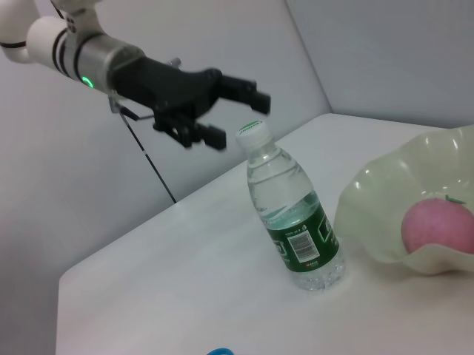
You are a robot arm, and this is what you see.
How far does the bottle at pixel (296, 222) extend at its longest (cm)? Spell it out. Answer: Eighteen centimetres.
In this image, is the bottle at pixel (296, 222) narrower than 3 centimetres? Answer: No.
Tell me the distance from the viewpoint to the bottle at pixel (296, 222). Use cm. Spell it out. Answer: Forty-two centimetres.
